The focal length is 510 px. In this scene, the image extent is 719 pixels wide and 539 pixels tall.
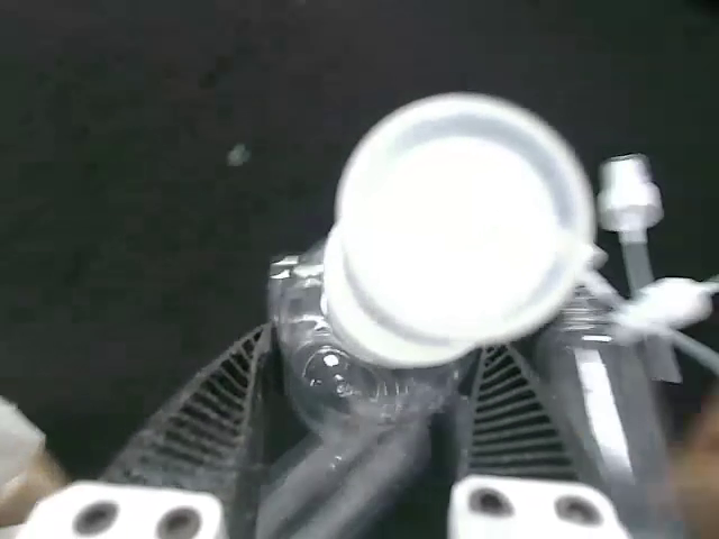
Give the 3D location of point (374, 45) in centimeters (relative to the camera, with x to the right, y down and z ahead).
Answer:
(1.5, -14.7, 34.5)

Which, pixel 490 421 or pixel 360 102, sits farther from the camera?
pixel 360 102

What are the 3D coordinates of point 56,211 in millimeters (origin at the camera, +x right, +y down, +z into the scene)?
(-165, -29, 285)

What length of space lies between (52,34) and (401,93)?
0.243 metres

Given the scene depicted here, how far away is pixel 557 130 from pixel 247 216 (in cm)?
19.3

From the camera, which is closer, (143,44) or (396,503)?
(396,503)

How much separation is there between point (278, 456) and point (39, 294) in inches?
5.86

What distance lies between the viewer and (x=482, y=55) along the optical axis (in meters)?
0.341

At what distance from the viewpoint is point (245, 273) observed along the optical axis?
10.56 inches

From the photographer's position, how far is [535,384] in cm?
10.4

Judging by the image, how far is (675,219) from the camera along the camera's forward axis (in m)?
0.284

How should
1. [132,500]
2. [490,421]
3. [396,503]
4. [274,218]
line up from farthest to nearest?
[274,218]
[396,503]
[490,421]
[132,500]

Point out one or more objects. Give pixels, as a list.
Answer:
- clear bottle (462, 224)

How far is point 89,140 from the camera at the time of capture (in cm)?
30.8

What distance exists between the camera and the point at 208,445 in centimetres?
9.3

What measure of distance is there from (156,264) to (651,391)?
243 millimetres

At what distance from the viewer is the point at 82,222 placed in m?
0.282

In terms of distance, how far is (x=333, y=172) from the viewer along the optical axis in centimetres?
29.7
